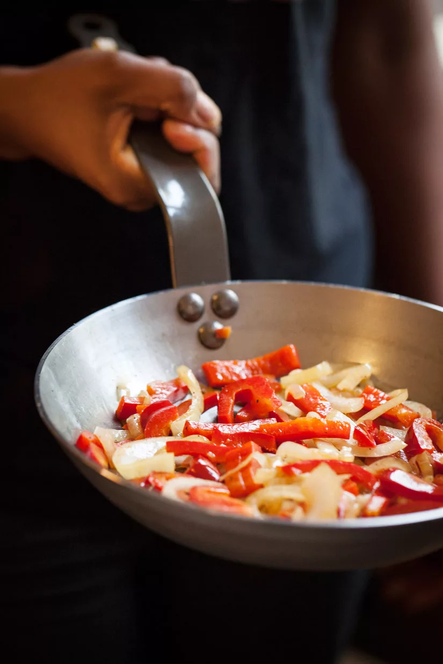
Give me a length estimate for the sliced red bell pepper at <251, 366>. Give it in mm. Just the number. 54
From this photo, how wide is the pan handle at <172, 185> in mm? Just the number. 28
